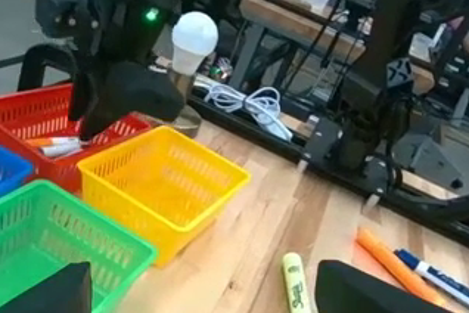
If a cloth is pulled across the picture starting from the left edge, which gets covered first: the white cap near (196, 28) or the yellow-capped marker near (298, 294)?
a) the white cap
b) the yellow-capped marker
a
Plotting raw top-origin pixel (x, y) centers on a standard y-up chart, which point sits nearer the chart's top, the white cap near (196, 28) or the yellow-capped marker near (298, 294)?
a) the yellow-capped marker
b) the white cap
a
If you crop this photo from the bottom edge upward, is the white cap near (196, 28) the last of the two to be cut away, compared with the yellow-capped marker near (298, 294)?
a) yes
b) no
a
